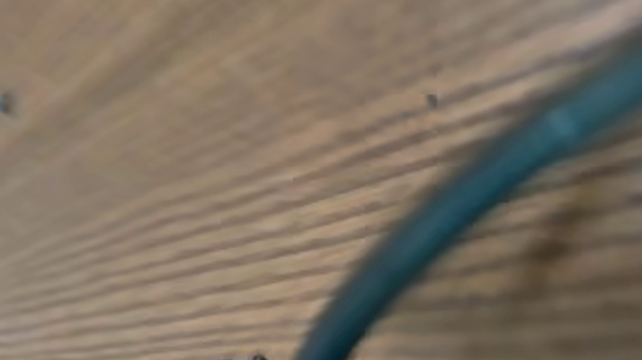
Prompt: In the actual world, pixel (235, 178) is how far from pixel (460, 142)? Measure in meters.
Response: 0.058 meters

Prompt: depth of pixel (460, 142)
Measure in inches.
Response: 4.5 inches

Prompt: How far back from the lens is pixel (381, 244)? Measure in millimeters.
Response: 130 millimeters

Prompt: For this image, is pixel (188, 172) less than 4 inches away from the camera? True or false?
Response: false

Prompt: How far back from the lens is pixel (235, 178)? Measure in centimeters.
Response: 15.6 centimeters

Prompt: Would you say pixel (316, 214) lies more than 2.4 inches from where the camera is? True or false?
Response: true

